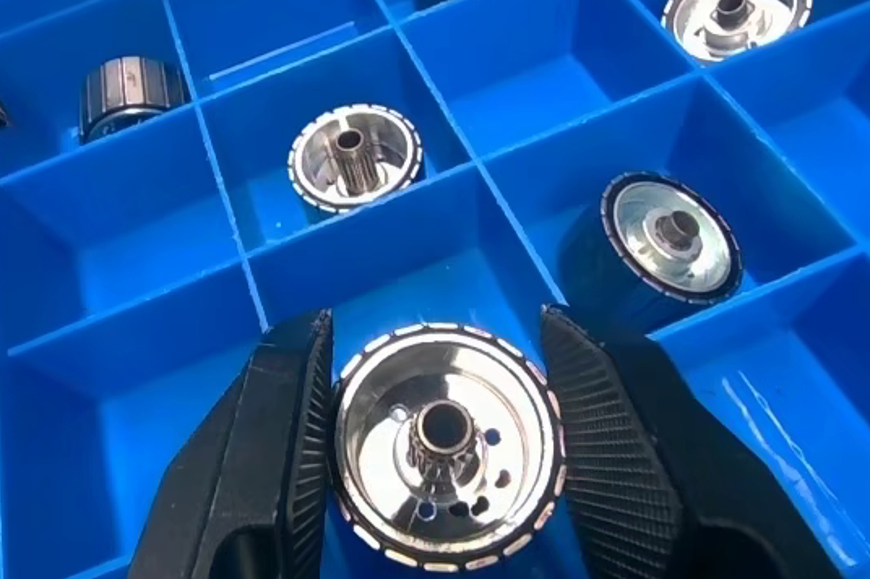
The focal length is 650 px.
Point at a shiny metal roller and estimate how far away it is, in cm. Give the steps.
Pixel: (452, 467)
Endpoints: (450, 323), (450, 571)
Span in the image = 571 - 323 = 248 px
Actual span: about 3.7 cm
Depth = focal length * actual span / span in the image = 650 * 3.7 / 248 = 9.7 cm
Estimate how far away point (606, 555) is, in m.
0.077
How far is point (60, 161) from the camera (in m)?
0.152
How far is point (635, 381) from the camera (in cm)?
7.5
